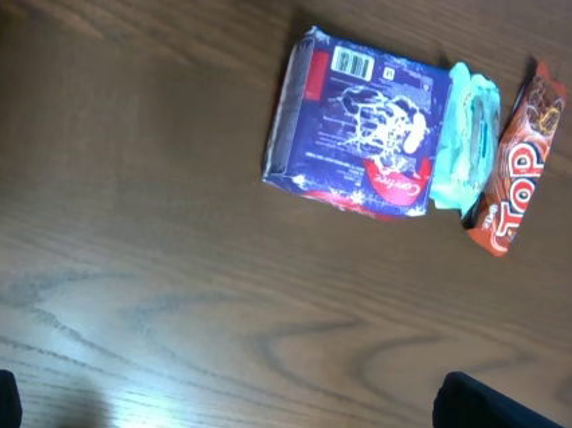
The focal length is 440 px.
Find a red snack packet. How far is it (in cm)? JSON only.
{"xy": [498, 209], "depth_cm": 39.6}
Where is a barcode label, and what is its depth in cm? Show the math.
Position in the image: (352, 62)
Opposite edges: (333, 57), (372, 69)
Size in the image = sqrt((372 - 333)**2 + (69 - 57)**2) = 41 px
Real size ~ 3.1 cm
Depth = focal length * real size / size in the image = 440 * 3.1 / 41 = 33.3 cm
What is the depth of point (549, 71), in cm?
42.6
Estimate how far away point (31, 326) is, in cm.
35.4
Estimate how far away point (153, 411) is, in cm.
37.7
